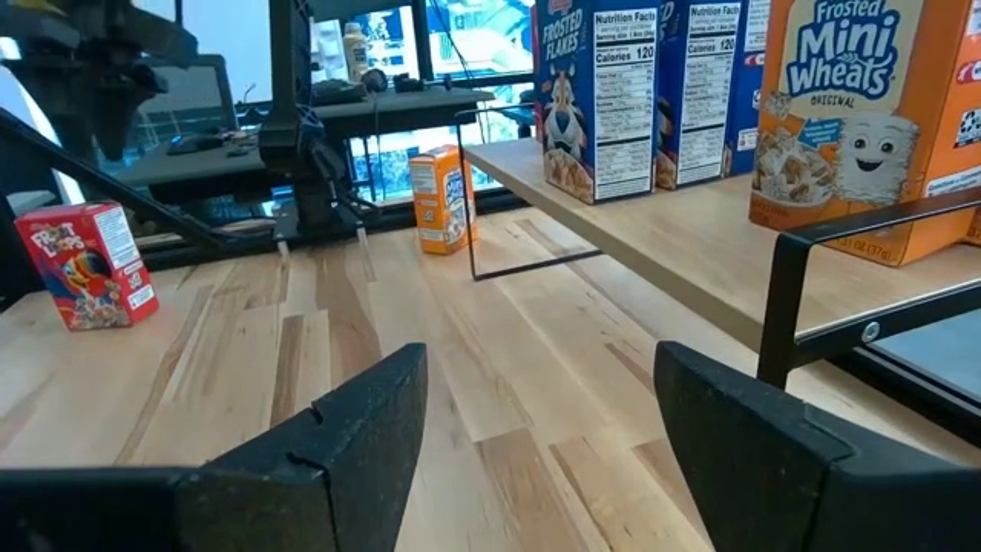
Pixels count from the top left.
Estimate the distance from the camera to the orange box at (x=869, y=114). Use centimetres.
18.2
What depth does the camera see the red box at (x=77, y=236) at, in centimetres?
47.8
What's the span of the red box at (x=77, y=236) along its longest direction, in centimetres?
12.7
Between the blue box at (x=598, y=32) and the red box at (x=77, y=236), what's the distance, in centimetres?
52.0
